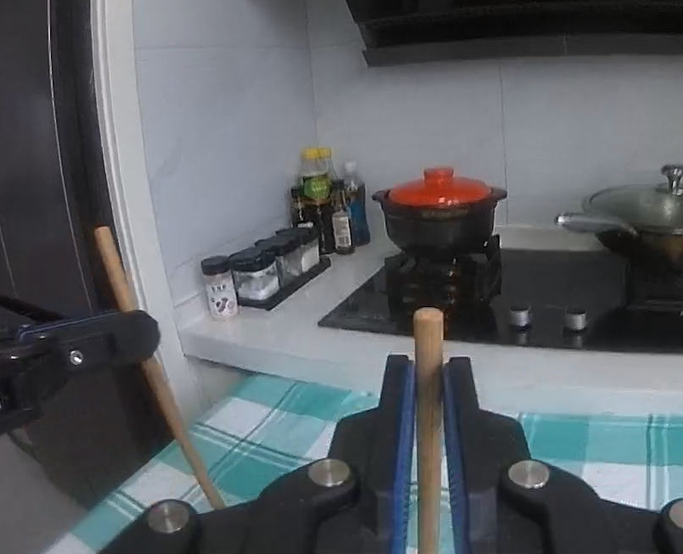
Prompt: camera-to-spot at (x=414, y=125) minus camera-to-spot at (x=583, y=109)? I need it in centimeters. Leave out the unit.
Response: 19.5

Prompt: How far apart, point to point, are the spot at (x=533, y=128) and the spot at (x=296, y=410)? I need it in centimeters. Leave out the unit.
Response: 77.2

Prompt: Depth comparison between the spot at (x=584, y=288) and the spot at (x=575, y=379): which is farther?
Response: spot at (x=584, y=288)

